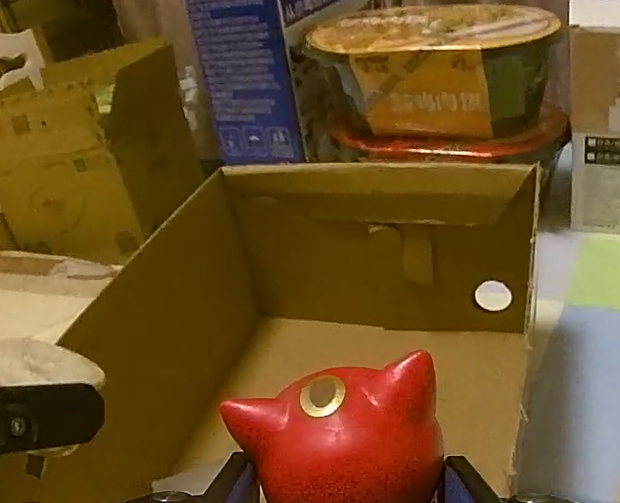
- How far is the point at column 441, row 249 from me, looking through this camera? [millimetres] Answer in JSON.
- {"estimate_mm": 406}
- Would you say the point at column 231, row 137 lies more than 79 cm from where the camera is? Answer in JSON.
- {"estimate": false}
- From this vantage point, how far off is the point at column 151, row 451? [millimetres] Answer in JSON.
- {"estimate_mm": 360}
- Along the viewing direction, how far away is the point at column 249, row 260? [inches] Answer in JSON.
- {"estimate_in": 18.5}
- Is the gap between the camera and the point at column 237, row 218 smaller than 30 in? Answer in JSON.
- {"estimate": true}
